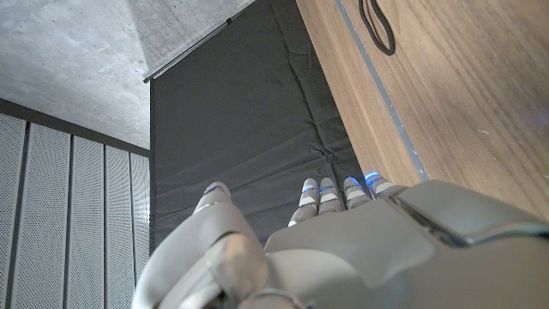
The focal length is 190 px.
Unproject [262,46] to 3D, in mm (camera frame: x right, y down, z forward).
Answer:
(-58, -471, 831)

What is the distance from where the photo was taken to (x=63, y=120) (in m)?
1.26

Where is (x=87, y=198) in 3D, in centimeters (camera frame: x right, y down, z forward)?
(-125.2, 21.1, 126.3)

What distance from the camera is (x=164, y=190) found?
0.84 metres

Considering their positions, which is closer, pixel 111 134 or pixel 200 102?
pixel 200 102

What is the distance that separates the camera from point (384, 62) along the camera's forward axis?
0.24 meters

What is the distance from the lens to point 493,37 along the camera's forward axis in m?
0.12

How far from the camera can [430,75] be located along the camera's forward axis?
6.87 inches

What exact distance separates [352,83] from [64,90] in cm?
152.0

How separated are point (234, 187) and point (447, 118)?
0.66 metres

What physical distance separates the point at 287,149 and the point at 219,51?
0.62m

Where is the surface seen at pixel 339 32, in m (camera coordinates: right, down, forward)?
(0.122, -0.232, 0.364)

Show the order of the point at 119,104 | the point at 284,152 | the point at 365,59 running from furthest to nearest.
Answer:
the point at 119,104 > the point at 284,152 > the point at 365,59

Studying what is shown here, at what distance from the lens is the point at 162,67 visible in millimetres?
1079

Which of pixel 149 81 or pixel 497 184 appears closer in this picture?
pixel 497 184

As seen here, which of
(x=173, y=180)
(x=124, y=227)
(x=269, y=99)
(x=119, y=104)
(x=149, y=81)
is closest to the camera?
(x=269, y=99)

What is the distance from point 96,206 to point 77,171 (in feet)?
0.79

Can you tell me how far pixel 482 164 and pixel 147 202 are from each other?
78.91 inches

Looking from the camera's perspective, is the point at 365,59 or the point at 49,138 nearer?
the point at 365,59

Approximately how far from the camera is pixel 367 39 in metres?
0.27

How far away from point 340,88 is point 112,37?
1.08m

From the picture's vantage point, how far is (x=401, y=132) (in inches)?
9.95

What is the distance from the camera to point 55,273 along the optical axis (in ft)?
3.38
